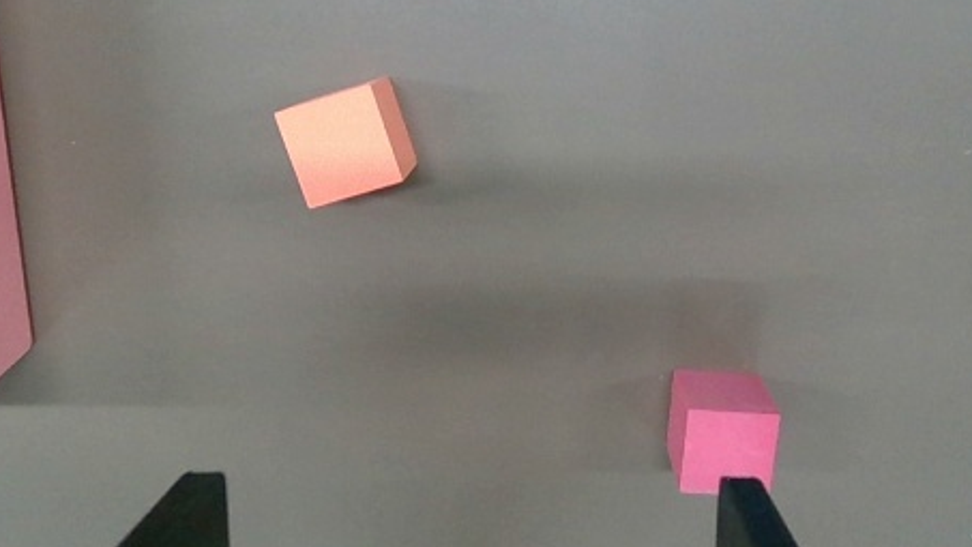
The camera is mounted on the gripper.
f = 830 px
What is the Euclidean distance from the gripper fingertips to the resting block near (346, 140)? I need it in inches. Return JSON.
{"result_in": 13.4}

